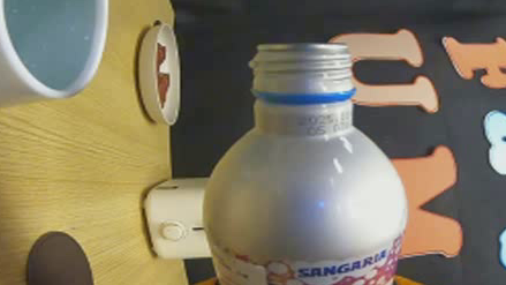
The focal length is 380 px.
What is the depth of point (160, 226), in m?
0.491
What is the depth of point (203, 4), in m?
0.859
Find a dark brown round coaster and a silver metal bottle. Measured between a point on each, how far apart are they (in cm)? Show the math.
Dark brown round coaster: pixel (59, 271), depth: about 22.3 cm
Silver metal bottle: pixel (304, 190), depth: about 9.8 cm
Offset across the image: about 19.9 cm
Depth offset = 22.3 - 9.8 = 12.5 cm
Straight-line distance = sqrt(offset across the image^2 + depth offset^2) = sqrt(19.9^2 + 12.5^2) = 23.5 cm
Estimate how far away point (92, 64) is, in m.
0.121
